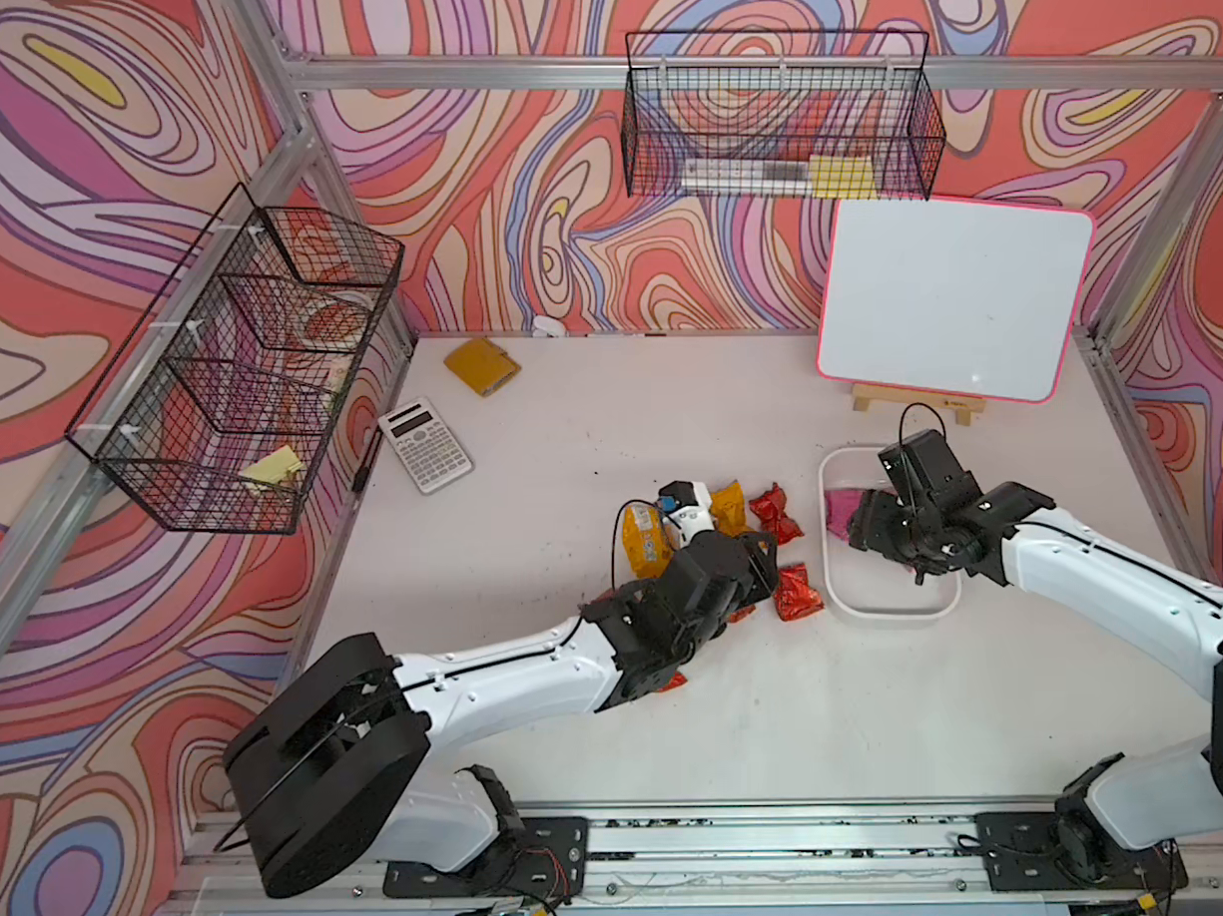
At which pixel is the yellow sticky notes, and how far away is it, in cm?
(836, 176), 83.6 cm
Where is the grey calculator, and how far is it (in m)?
(422, 442), 1.068 m
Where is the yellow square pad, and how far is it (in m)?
(485, 366), 1.180 m
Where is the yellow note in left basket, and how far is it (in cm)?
(280, 466), 72.5 cm
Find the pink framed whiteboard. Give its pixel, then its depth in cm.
(953, 298), 102.7 cm
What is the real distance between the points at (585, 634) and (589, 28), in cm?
71.5
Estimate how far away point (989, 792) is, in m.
0.79
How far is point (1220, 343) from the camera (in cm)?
97.6
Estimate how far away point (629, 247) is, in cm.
113.7
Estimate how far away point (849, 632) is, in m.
0.91
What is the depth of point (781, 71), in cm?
89.2
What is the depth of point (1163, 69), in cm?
91.3
